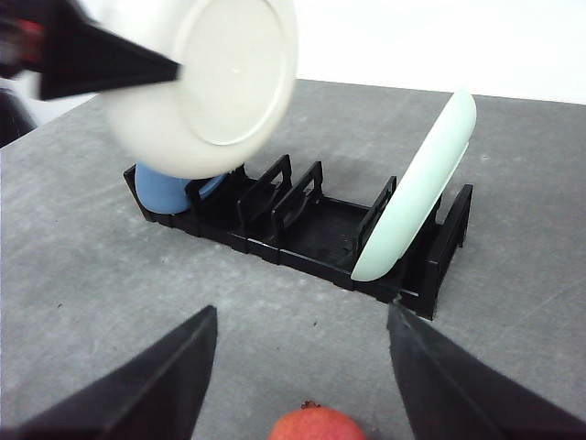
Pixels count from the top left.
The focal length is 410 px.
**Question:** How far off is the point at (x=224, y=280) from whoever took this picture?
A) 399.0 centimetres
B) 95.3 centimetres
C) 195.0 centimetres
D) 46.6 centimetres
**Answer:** D) 46.6 centimetres

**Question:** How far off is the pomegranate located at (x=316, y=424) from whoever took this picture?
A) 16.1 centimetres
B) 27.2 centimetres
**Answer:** B) 27.2 centimetres

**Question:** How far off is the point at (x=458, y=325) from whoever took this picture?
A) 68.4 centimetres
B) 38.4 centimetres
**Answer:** B) 38.4 centimetres

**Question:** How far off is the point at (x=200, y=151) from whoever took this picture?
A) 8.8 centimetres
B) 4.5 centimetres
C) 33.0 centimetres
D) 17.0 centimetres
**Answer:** C) 33.0 centimetres

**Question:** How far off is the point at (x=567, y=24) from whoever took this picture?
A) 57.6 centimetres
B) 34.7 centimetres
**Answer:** A) 57.6 centimetres

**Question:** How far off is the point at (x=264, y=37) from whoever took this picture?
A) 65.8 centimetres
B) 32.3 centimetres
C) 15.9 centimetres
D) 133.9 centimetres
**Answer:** B) 32.3 centimetres

